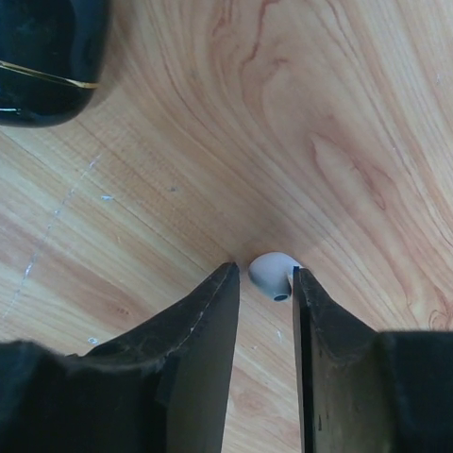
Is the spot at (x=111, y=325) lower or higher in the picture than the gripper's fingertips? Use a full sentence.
The spot at (x=111, y=325) is lower in the picture.
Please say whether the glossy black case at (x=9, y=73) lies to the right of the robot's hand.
no
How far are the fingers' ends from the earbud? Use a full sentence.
The earbud sits 0.4 cm from the gripper's fingertips.
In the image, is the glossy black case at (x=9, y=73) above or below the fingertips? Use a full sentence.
The glossy black case at (x=9, y=73) appears above the fingertips in the image.
